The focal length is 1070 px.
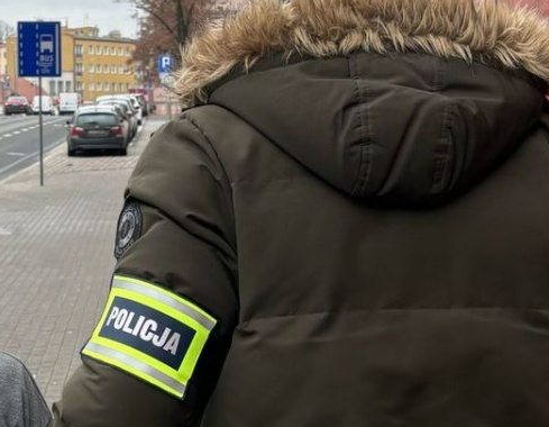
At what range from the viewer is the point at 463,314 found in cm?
150

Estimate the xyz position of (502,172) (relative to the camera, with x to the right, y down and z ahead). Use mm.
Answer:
(329, -59, 1580)

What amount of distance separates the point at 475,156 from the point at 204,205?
381mm

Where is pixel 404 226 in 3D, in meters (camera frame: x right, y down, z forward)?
(0.18, 0.02, 1.51)

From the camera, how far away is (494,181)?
61.7 inches

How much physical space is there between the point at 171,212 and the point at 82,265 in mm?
10933

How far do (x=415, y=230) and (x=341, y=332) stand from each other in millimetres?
178

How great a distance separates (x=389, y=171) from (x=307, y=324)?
0.77 ft

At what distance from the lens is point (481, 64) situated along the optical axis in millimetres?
1614

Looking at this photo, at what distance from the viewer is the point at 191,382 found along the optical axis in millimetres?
1485

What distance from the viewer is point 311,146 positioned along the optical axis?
1.49m

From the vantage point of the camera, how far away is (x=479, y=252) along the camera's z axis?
5.01ft

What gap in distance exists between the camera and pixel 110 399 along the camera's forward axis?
148 centimetres

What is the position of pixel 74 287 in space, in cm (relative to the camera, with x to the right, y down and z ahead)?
(-202, 75, 1074)

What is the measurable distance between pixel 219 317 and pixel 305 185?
0.22m

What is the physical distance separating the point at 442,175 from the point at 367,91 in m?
0.15

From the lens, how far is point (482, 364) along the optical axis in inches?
58.7

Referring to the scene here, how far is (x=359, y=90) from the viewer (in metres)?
1.49
